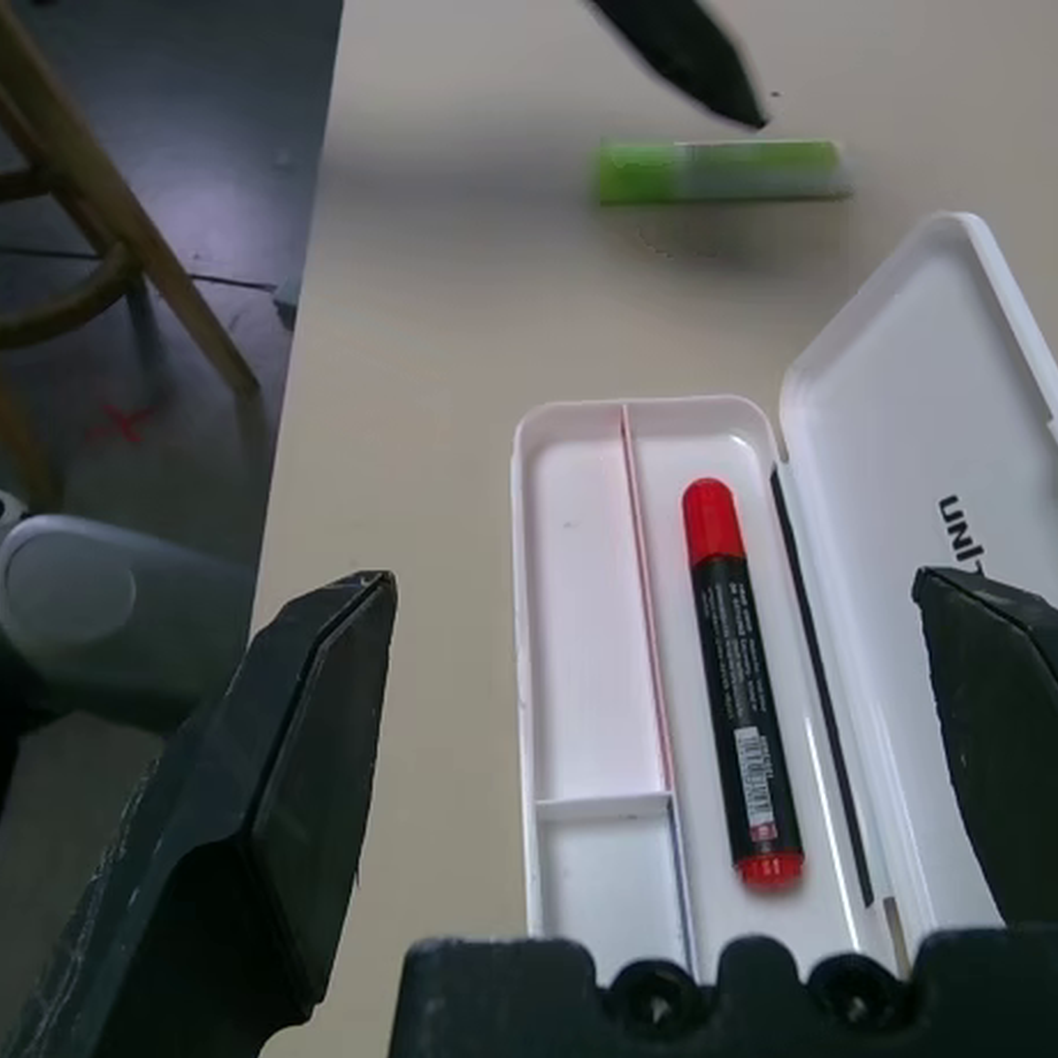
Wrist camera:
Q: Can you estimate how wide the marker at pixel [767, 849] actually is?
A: Best guess: 1.6 centimetres.
